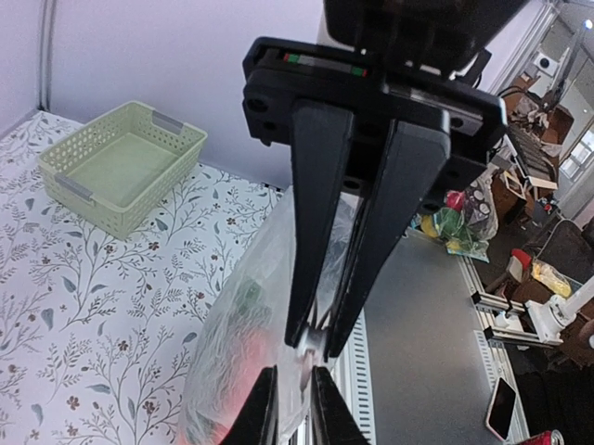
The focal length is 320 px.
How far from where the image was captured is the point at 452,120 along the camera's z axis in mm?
103

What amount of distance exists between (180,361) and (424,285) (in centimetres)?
56.2

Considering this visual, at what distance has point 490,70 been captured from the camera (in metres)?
0.559

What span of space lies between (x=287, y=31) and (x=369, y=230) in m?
0.585

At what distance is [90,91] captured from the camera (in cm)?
62.1

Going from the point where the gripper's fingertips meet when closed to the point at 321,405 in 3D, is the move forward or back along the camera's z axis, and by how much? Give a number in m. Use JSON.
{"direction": "back", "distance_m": 0.024}

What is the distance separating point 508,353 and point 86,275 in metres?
0.950

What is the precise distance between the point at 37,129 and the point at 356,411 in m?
0.849

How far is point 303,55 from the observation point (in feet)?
0.336

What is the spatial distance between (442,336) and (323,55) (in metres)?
0.658

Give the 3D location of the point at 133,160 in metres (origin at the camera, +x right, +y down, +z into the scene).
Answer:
(-0.337, -0.120, 0.599)

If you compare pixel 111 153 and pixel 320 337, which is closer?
pixel 320 337

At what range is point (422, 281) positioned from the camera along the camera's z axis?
70.2 cm

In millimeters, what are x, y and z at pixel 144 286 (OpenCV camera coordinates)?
(-222, 100, 426)

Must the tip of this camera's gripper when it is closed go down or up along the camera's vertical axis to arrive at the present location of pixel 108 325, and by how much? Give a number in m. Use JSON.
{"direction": "down", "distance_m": 0.093}

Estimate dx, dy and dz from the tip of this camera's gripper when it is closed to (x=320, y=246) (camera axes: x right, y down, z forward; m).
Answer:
(0.008, -0.043, 0.002)

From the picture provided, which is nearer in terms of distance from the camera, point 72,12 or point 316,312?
point 316,312

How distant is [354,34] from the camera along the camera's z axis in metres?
0.063

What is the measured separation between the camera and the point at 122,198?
52.0 cm

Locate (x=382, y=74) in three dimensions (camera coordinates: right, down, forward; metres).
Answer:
(0.030, -0.048, 0.096)

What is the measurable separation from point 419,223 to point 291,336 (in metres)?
0.822

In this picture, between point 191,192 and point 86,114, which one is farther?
point 86,114

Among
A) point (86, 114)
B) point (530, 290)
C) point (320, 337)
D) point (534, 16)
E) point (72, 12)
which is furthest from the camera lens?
point (530, 290)

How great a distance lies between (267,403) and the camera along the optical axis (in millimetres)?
70

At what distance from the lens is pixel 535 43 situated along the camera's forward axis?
0.486 metres

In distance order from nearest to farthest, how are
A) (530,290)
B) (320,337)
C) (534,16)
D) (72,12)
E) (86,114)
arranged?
(320,337), (534,16), (72,12), (86,114), (530,290)

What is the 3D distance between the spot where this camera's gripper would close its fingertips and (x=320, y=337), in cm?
1.6
